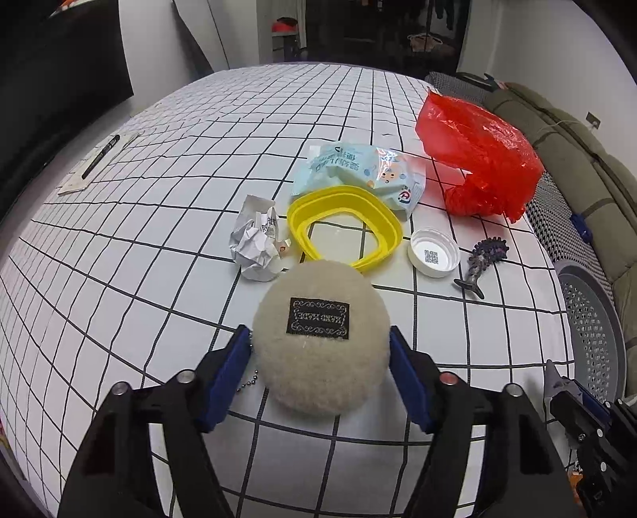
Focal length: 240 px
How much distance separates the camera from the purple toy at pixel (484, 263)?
0.154 metres
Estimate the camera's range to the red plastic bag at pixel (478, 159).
0.153 metres
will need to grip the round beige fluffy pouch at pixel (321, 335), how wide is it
0.059 metres
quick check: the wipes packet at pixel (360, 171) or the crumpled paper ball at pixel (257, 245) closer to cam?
The crumpled paper ball
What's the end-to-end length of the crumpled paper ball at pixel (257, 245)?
0.052 metres
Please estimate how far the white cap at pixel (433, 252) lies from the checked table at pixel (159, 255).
0.211 metres
